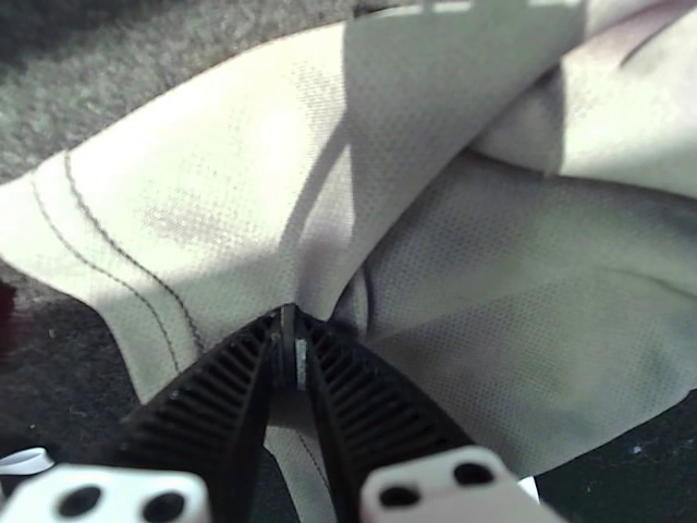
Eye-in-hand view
Relative to the camera, pixel [410, 59] sits at a depth of 97 mm.
Ranking pixel [39, 448] and pixel [124, 356] by depth, the farther comes out as pixel [39, 448].
Measured in 3D, the distance from pixel [535, 391] to pixel [39, 448] is 153 mm.
